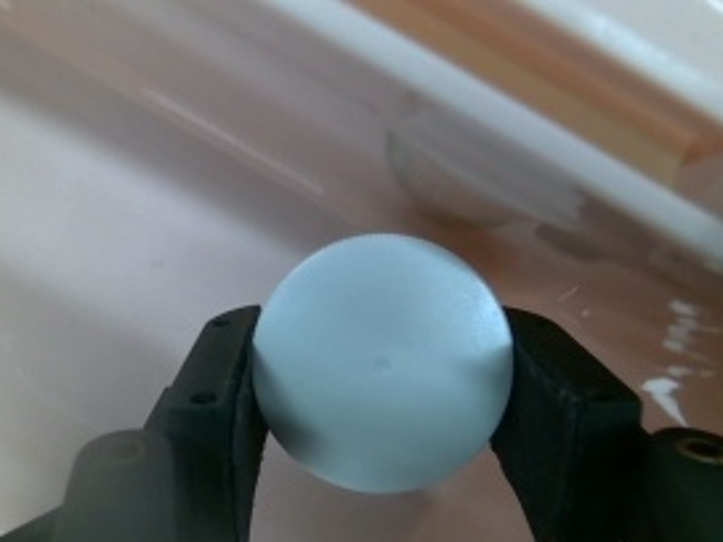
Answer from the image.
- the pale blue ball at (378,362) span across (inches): 1.5
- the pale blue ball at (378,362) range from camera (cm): 8.6
